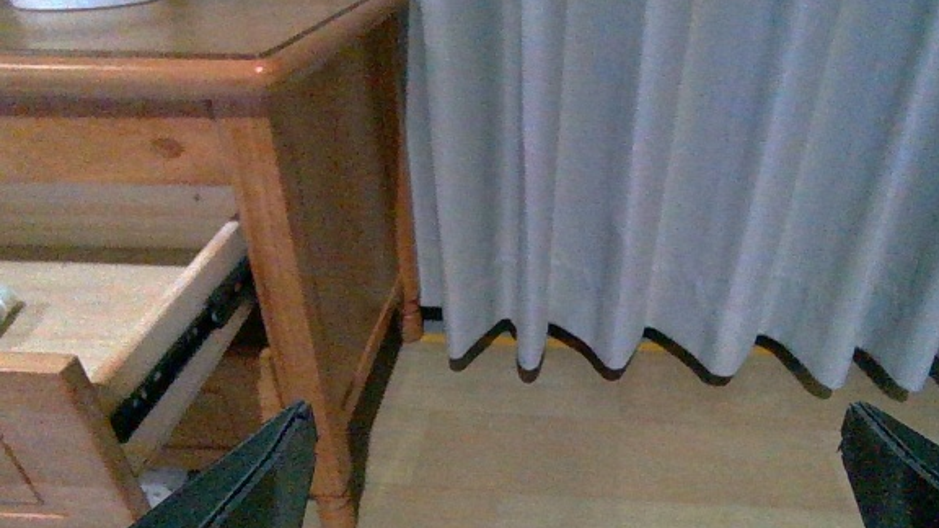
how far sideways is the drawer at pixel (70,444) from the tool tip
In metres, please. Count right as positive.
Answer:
-0.235
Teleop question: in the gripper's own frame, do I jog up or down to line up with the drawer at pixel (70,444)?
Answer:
down
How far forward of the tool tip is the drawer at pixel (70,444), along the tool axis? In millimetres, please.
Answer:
162
